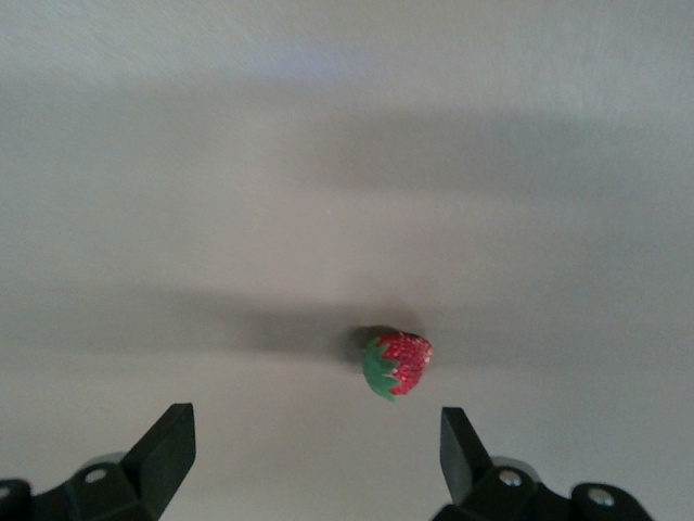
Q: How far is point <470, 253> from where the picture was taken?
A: 20.3 cm
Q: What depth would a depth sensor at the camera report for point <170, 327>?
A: 21.3 cm
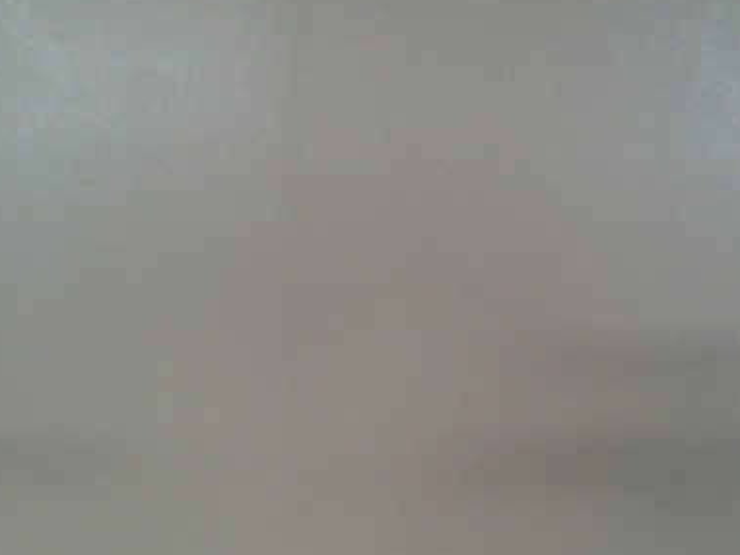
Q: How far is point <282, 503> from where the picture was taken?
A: 59.6 cm
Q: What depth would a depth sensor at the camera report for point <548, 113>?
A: 54.9 cm
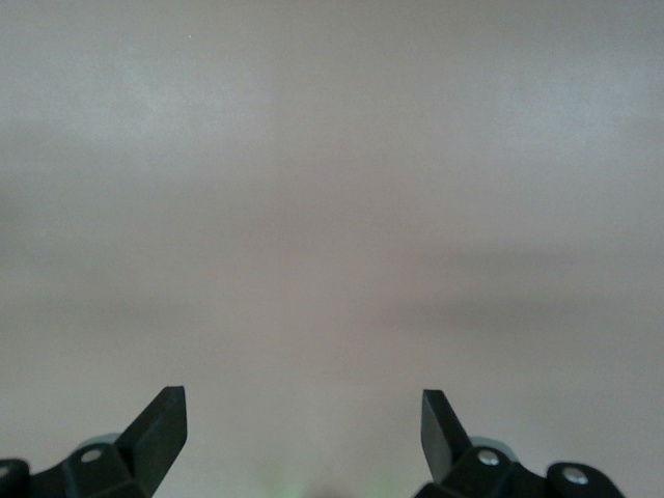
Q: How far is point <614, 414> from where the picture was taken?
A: 63.7 cm
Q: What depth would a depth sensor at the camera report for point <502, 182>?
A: 55.1 cm
